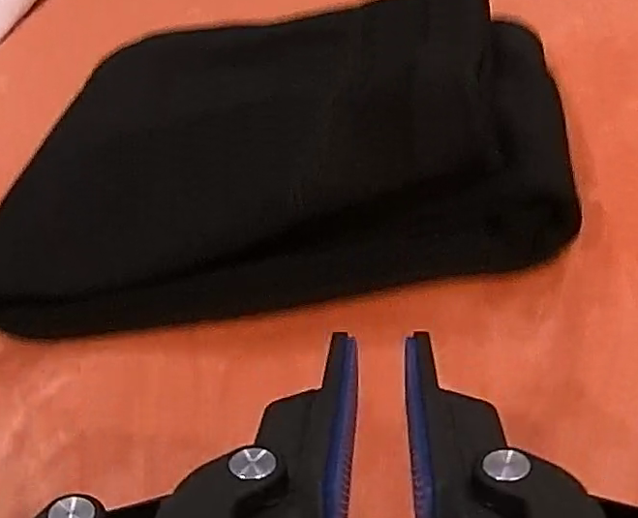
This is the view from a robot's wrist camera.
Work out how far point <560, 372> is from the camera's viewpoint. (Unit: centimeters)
18.4

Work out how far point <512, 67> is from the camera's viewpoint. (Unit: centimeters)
27.6

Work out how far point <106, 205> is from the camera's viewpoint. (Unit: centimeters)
29.5

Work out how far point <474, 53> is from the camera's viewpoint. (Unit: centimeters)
26.7

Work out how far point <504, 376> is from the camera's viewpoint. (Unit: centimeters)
19.0

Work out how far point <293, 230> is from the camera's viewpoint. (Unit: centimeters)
24.2

